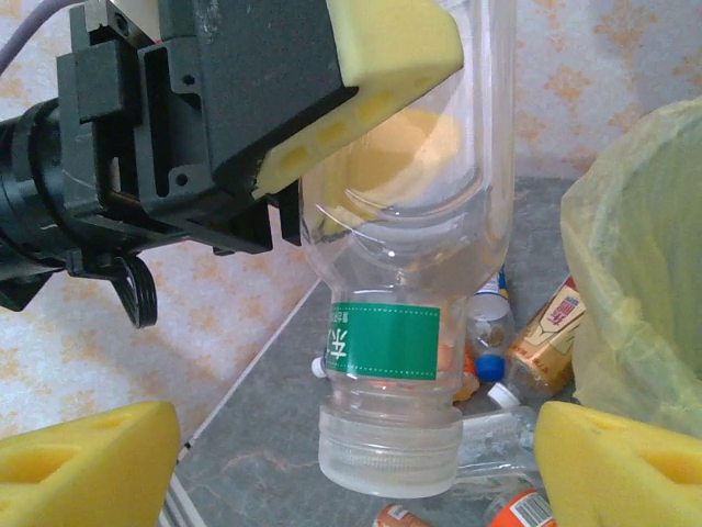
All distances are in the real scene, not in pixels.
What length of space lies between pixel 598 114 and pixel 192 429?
82.6 centimetres

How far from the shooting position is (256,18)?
10.5 centimetres

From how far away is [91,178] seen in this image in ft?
0.331

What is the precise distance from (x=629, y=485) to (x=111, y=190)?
0.397ft

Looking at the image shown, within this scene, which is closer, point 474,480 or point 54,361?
point 474,480

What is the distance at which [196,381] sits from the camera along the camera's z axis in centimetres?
77.4

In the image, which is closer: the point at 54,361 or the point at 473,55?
the point at 473,55

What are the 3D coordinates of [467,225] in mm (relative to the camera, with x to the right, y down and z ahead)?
(33, -10, 125)

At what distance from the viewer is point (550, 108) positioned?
0.584 m

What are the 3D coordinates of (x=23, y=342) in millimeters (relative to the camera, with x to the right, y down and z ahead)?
(-462, 114, 591)

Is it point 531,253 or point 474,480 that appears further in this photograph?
point 531,253

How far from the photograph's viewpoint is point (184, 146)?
4.50 inches

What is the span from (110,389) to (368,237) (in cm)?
71.3

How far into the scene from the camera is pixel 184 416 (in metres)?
0.771

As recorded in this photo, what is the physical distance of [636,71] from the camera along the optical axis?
1.578ft

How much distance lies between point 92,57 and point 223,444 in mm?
669

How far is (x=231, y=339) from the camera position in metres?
0.805
